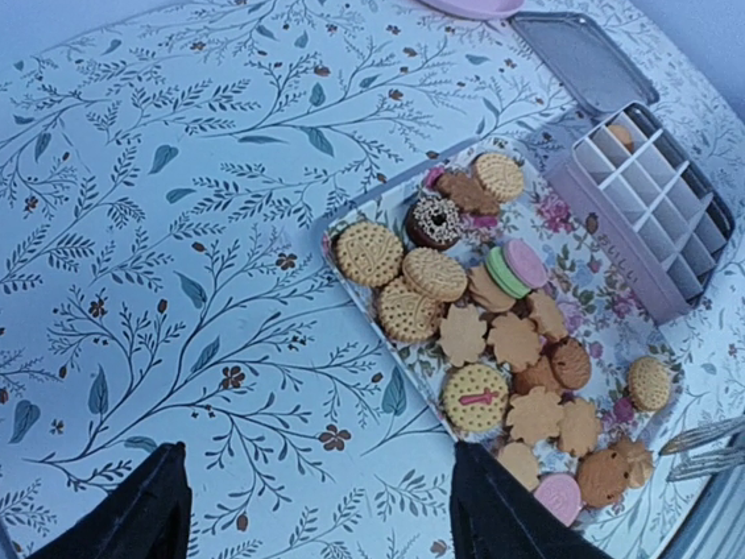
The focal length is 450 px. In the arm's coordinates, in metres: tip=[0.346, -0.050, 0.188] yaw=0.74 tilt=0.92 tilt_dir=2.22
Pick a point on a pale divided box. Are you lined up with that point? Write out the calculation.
Pale divided box: pixel (640, 214)
Spot straight below the gripper: (284, 458)
Offset right in the picture ≈ 0.298 m
Offset up in the picture ≈ 0.172 m
Picture right, in the arm's axes = (cos(yaw), sin(yaw)) = (cos(0.74), sin(0.74)) = (0.738, 0.674)
Picture up, in the arm's axes = (-sin(yaw), cos(yaw)) = (-0.674, 0.738)
Move = offset right * picture right + offset up * picture up = 0.298 * (0.738, 0.674) + 0.172 * (-0.674, 0.738) = (0.104, 0.328) m
Target = tip + move = (0.346, -0.050) + (0.104, 0.328) = (0.450, 0.278) m
Length of the move = sqrt(0.104^2 + 0.328^2) = 0.344 m
Lined up (within 0.02 m)? 0.344 >= 0.02, so no
